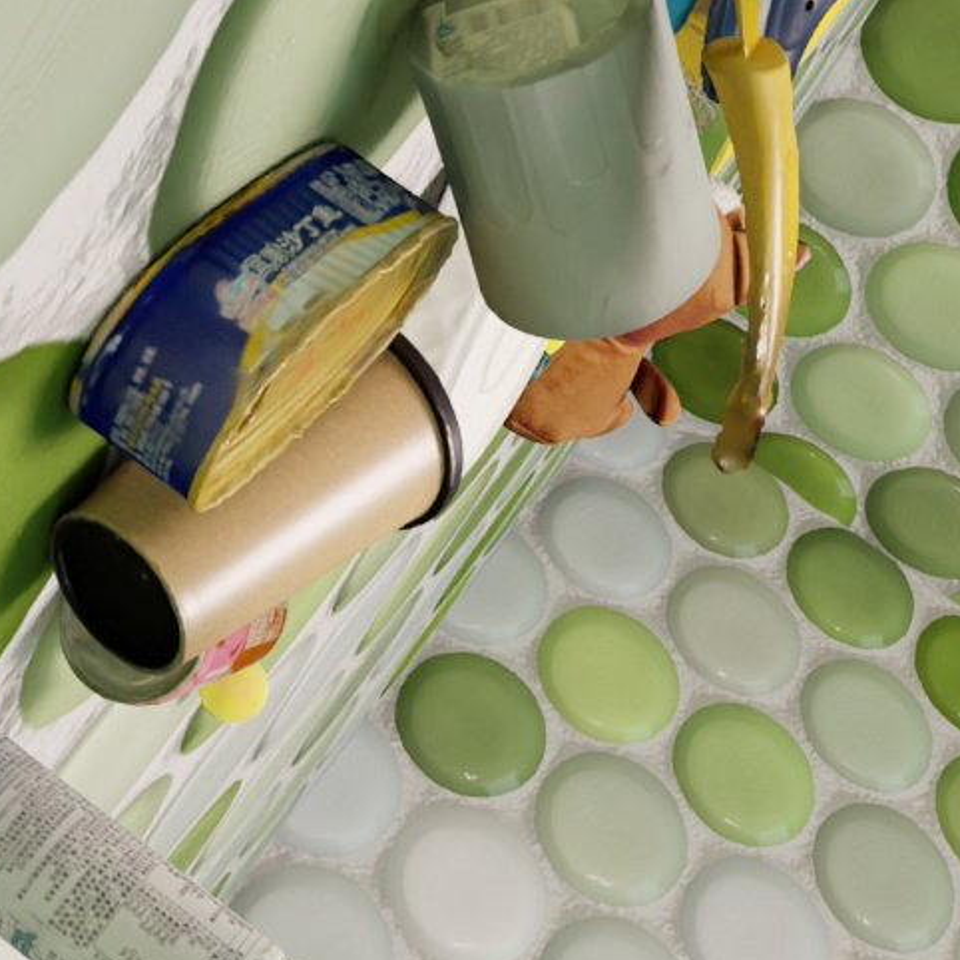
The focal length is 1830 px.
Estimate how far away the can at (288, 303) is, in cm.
55.1
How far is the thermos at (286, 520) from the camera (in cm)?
62.1
